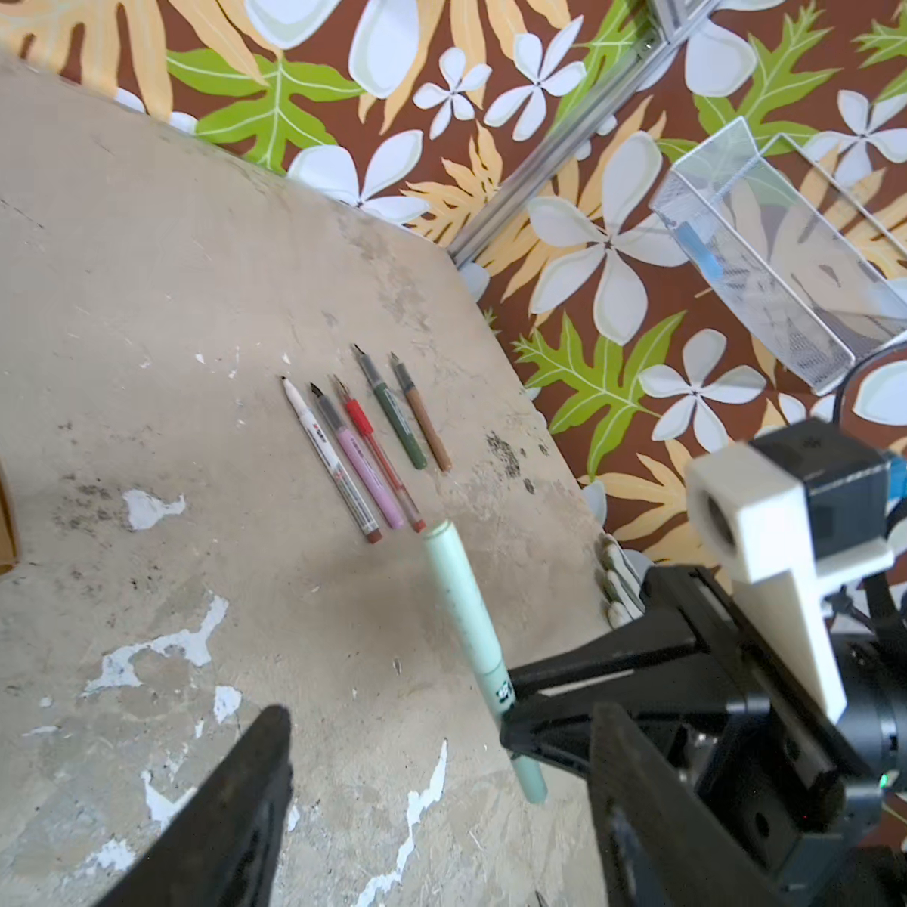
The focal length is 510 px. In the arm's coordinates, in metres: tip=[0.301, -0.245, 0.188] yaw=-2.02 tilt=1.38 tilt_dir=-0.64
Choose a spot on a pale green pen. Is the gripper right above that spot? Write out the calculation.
Pale green pen: pixel (453, 571)
Spot straight below the gripper: (106, 884)
Gap right in the picture: about 0.022 m
Gap up in the picture: about 0.055 m
Picture right, in the arm's axes = (cos(yaw), sin(yaw)) = (cos(-2.02), sin(-2.02)) = (-0.434, -0.901)
Picture up, in the arm's axes = (-sin(yaw), cos(yaw)) = (0.901, -0.434)
Move = gap right * picture right + gap up * picture up = 0.022 * (-0.434, -0.901) + 0.055 * (0.901, -0.434) = (0.040, -0.044) m
New position = tip + move = (0.301, -0.245) + (0.040, -0.044) = (0.341, -0.289) m
Distance to move = sqrt(0.040^2 + (-0.044)^2) = 0.059 m
Lined up (within 0.02 m)? 0.059 >= 0.02, so no
